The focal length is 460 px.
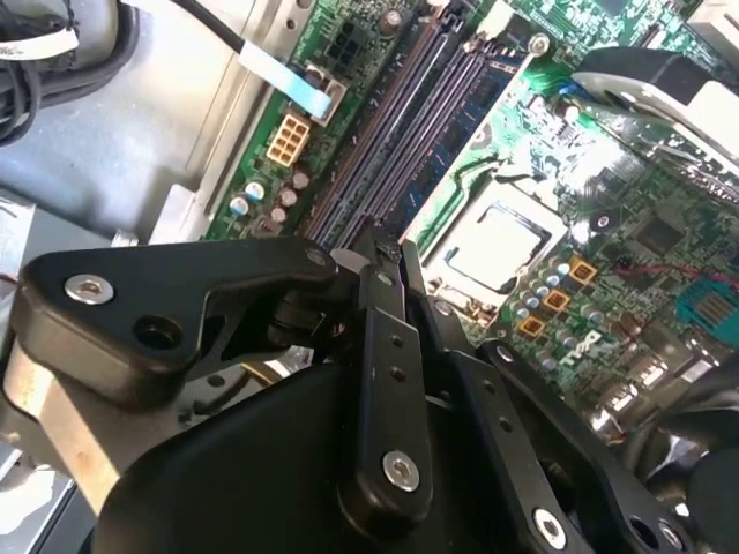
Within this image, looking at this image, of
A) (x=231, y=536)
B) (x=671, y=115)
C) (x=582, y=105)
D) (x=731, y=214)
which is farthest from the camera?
(x=731, y=214)

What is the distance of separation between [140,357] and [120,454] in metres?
0.013

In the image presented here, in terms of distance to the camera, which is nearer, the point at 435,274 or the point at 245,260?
the point at 245,260

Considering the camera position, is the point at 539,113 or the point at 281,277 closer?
the point at 281,277

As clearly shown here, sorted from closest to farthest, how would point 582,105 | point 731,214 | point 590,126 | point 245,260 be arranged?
point 245,260 → point 582,105 → point 590,126 → point 731,214

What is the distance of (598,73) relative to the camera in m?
0.141

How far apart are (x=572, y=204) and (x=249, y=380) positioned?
193mm

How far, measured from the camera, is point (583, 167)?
200 millimetres

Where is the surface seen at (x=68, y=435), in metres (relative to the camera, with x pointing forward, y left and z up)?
(0.065, 0.043, -0.023)

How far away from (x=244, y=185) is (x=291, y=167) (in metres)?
0.023

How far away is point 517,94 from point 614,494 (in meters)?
0.154

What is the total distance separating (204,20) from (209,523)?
0.164 meters

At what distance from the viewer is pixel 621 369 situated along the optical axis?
0.851ft

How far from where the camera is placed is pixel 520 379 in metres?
0.109

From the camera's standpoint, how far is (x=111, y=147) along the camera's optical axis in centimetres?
20.2

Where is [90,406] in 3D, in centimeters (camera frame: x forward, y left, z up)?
(6.4, 4.0, -1.9)

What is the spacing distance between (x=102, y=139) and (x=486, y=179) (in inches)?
6.71

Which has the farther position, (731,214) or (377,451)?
(731,214)

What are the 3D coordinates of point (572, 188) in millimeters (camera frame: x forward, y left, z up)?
(205, -92, 39)

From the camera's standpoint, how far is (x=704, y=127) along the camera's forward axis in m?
0.122

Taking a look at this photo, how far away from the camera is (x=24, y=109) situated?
0.557 ft

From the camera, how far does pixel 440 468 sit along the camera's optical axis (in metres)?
0.076

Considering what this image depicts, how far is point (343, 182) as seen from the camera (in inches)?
7.38
